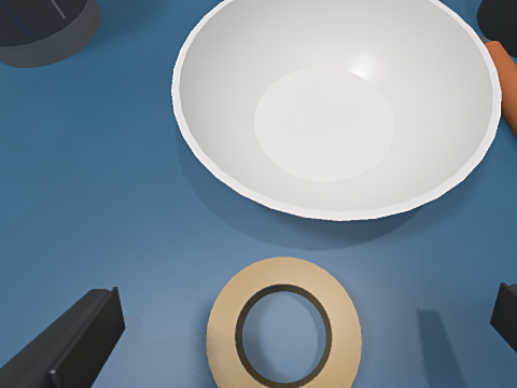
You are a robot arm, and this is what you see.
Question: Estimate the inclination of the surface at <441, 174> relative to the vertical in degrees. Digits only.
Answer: 27

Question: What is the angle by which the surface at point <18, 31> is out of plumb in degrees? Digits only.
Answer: 0

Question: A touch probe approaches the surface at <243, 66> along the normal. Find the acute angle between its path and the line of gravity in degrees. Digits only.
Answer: 43

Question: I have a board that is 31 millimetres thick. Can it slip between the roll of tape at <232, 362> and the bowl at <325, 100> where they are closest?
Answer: No

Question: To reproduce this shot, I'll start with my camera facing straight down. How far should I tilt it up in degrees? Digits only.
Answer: 25

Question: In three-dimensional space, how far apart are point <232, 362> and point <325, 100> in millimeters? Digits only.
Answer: 125

